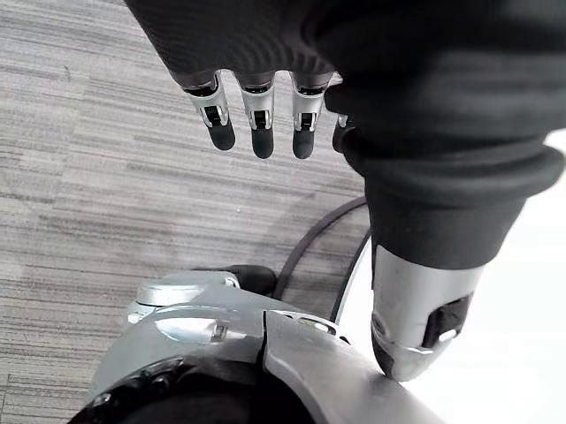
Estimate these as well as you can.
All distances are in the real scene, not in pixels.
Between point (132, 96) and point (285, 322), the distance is 66 centimetres.
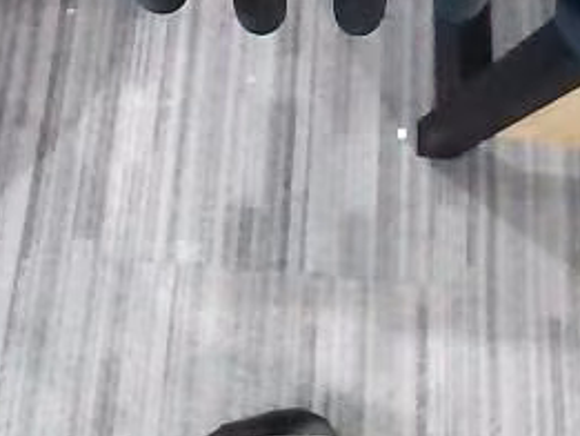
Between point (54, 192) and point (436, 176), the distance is 37 centimetres.
